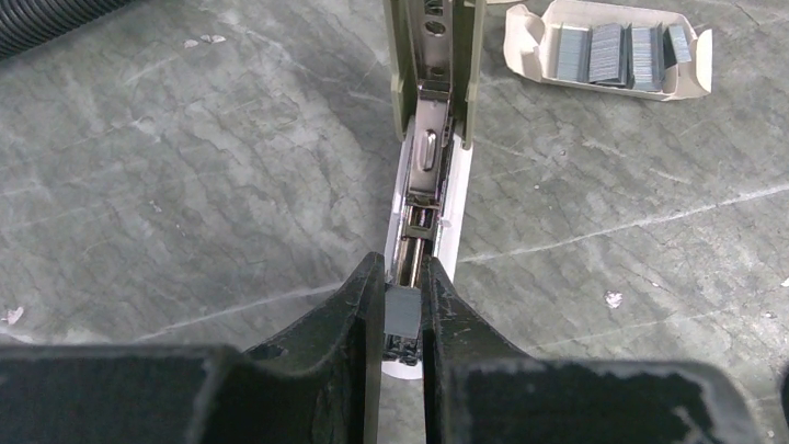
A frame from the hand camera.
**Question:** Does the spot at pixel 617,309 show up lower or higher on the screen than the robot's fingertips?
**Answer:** Lower

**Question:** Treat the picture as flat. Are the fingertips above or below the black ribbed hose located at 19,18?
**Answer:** Below

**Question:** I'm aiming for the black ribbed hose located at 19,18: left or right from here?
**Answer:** Left

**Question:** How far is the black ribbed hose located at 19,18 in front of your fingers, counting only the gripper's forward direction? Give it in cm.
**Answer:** 11.4 cm

